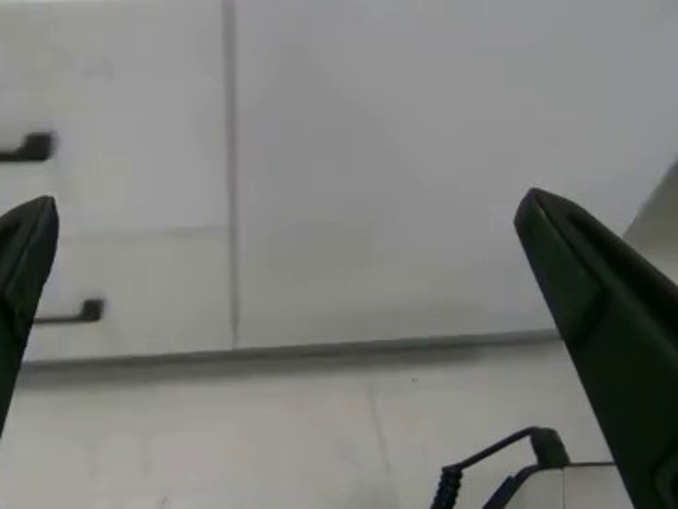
**Question:** Give me the range from the camera to pixel (x=571, y=246). Measure in mm. No need to be exact. Leave out the unit.
**Answer:** 117

**Question:** Give me the range from the camera to pixel (x=104, y=153). Measure in mm. No need to be exact. Leave out the unit.
**Answer:** 460

**Question:** Give me the range from the camera to pixel (x=431, y=283). Measure in mm. No need to be exact. Leave out the unit.
**Answer:** 662

